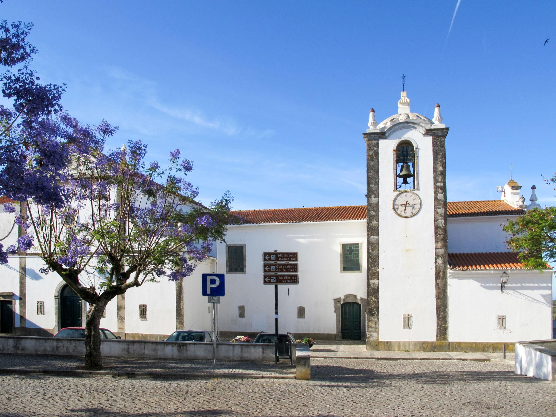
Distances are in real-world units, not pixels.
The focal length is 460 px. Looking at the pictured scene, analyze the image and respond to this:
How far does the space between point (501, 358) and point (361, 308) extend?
20.6 ft

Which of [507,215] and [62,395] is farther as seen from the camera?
[507,215]

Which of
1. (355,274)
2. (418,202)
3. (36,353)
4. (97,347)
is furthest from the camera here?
(355,274)

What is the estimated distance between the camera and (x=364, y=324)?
68.0 feet

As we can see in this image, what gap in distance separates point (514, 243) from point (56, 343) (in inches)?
587

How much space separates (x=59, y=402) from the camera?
8.26 m

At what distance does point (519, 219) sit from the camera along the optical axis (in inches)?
575

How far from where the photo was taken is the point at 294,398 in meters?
8.66

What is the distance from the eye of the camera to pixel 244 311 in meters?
22.0

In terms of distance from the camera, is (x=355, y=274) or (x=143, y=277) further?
(x=355, y=274)

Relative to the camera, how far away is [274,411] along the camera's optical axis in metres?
7.73

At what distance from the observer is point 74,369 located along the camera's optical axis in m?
11.4

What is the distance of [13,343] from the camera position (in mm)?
14258

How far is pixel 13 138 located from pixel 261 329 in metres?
15.2

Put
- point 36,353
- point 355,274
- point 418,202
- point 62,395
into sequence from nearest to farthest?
point 62,395 < point 36,353 < point 418,202 < point 355,274

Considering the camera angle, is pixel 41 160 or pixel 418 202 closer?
pixel 41 160

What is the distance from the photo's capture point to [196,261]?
545 inches

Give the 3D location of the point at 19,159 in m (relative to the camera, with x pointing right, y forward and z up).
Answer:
(-4.79, 8.45, 0.90)

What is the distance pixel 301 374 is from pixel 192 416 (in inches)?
148

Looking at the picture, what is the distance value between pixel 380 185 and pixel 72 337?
41.6ft

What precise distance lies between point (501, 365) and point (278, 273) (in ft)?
26.3

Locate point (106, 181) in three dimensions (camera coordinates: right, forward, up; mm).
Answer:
(-4724, 12562, 736)

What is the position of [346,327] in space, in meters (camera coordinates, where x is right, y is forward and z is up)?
(3.13, 20.94, -5.47)
